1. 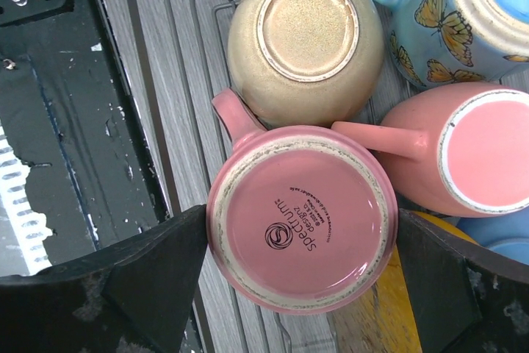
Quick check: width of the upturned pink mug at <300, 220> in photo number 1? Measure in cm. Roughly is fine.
About 8 cm.

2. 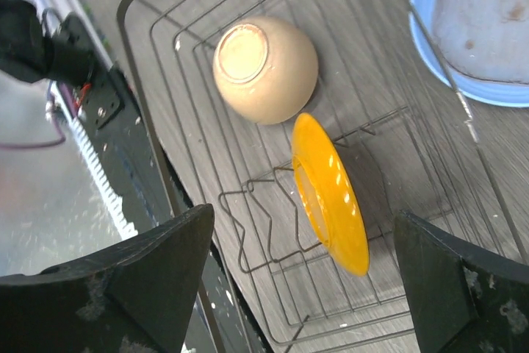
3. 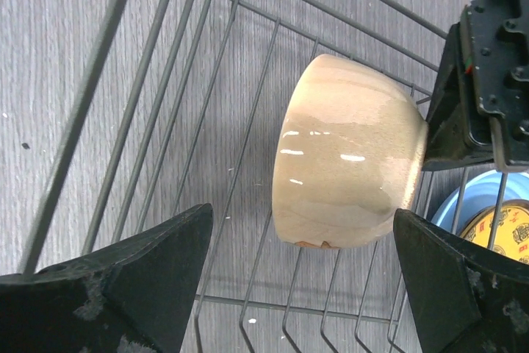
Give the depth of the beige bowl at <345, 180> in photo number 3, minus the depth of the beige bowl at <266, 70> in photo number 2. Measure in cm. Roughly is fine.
-15 cm.

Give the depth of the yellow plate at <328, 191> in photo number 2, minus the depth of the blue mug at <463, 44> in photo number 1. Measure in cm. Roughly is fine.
8 cm.

